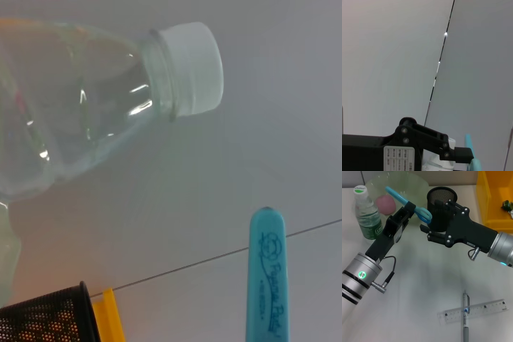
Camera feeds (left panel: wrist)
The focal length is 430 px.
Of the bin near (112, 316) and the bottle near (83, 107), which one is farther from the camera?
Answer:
bin
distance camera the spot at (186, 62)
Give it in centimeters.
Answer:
14
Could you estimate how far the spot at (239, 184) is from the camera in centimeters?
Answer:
50
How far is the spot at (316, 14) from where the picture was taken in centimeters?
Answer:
43
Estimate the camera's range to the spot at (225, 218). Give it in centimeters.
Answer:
52
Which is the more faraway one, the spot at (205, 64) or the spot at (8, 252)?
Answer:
spot at (8, 252)
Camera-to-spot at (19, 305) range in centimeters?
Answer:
29
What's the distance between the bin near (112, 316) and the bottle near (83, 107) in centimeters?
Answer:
37
